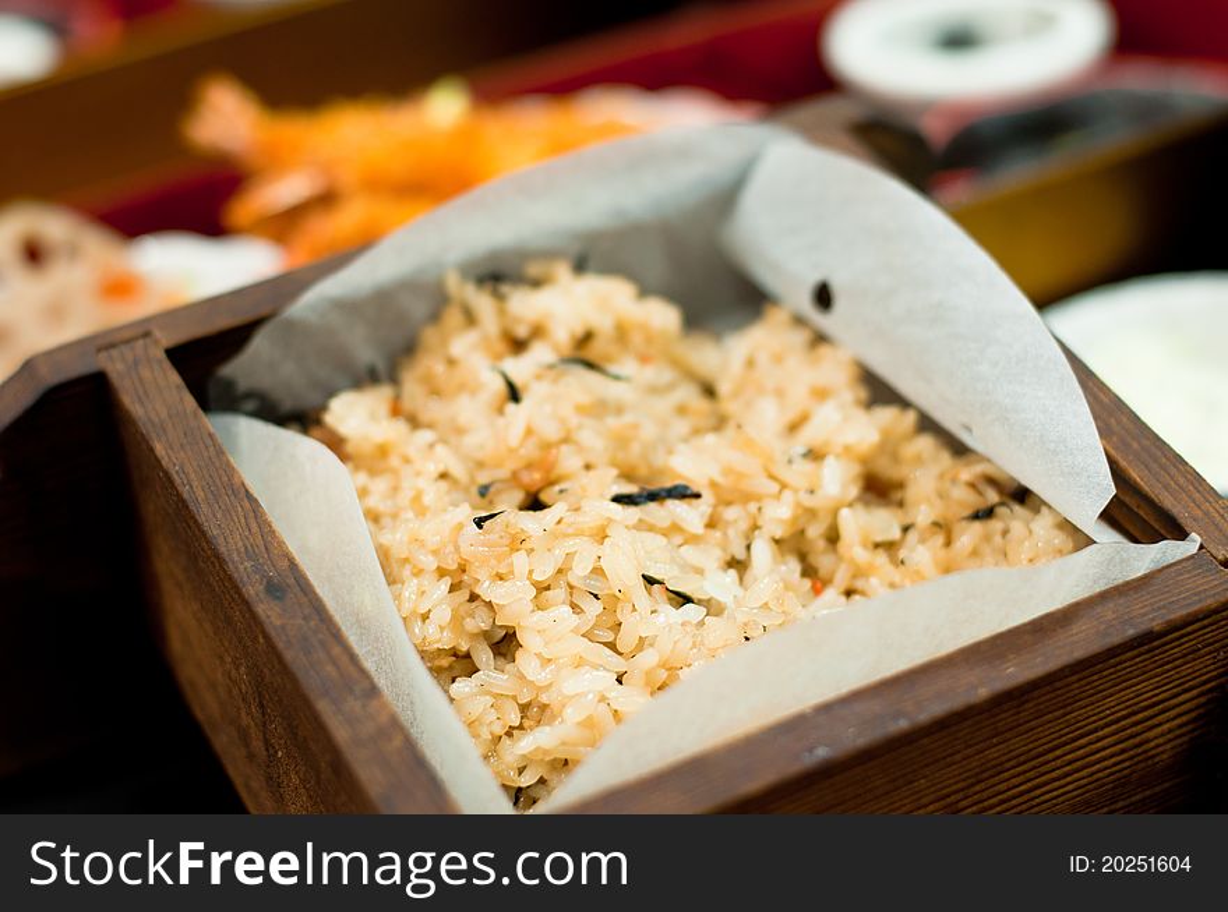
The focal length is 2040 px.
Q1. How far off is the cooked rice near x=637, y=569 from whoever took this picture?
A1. 222 millimetres

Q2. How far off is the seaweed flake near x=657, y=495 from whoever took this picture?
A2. 236 millimetres

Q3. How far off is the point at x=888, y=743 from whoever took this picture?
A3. 197 millimetres

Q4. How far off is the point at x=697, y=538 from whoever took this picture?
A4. 233 millimetres

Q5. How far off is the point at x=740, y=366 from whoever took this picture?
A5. 262 millimetres

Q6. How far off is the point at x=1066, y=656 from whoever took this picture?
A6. 203 millimetres

